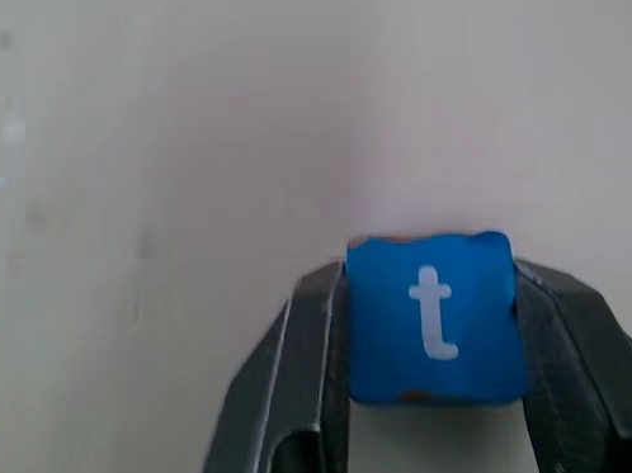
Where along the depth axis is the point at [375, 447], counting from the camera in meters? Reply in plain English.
Maybe 0.086 meters.
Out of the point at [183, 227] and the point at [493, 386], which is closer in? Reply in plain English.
It looks like the point at [493, 386] is nearer.
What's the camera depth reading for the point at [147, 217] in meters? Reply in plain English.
About 0.110 meters.
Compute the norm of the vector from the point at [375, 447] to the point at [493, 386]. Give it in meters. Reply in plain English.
0.023 meters or so.
